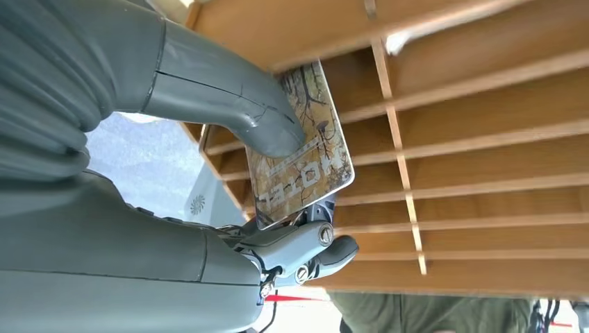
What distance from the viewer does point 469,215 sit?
0.495ft

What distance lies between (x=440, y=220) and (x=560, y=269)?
0.238ft

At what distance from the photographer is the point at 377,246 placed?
18.4 cm

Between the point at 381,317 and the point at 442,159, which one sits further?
the point at 381,317

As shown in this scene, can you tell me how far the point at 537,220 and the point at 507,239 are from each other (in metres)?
0.022

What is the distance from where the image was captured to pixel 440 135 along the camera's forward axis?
0.127 metres

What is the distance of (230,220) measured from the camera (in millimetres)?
1297

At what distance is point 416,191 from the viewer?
14.4 cm

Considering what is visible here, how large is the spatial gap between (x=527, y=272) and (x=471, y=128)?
104 millimetres

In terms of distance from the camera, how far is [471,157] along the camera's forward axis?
141mm

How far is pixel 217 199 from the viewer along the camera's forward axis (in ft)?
4.118

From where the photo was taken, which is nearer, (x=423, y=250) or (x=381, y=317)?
(x=423, y=250)

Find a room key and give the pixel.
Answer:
(305, 171)

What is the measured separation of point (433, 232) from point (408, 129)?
0.074 m

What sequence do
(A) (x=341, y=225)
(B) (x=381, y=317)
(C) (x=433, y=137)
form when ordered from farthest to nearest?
(B) (x=381, y=317), (A) (x=341, y=225), (C) (x=433, y=137)

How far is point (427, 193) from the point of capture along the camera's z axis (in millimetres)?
143

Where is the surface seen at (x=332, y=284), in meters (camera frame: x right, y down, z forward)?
(0.027, 0.079, 0.207)

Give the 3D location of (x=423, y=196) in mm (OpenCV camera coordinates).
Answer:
(63, 13, 145)
